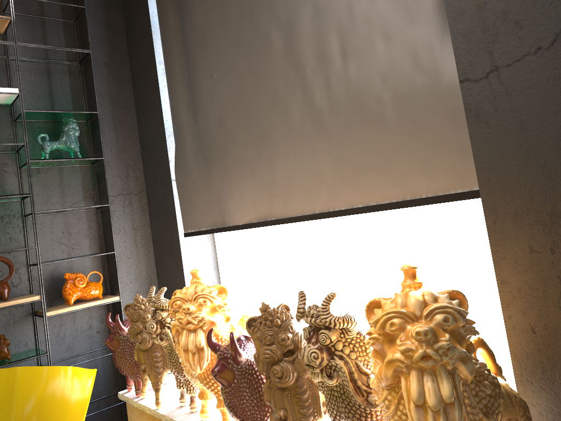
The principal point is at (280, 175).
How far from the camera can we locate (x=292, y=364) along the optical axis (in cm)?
154

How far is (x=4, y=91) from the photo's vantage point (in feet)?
10.3

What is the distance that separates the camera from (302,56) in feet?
7.59

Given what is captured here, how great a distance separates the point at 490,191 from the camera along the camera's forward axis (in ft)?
4.67

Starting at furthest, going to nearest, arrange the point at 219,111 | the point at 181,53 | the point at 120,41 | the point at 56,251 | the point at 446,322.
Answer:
the point at 120,41
the point at 56,251
the point at 181,53
the point at 219,111
the point at 446,322

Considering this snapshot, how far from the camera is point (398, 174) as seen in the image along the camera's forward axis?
193cm

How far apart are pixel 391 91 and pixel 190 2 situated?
5.41 ft

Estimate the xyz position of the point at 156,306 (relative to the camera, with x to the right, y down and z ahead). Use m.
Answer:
(-0.56, 0.59, 2.20)

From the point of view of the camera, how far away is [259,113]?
2581 millimetres

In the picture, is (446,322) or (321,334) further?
(321,334)

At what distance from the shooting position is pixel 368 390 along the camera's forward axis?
135 centimetres

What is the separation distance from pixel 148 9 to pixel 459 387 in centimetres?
325

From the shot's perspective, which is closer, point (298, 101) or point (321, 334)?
point (321, 334)

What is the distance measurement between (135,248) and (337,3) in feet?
7.77

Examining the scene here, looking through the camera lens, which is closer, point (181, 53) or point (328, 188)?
point (328, 188)

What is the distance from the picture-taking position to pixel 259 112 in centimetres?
258

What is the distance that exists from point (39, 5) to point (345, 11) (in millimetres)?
2649

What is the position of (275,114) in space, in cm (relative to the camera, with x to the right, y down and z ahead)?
(-3, -31, 249)

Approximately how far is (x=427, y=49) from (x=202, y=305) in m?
1.30

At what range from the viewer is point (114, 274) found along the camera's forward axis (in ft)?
11.5

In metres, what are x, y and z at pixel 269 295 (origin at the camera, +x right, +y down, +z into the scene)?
(-0.10, 1.06, 4.30)

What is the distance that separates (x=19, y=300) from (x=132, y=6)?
224 centimetres

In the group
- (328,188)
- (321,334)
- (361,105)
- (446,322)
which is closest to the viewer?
(446,322)
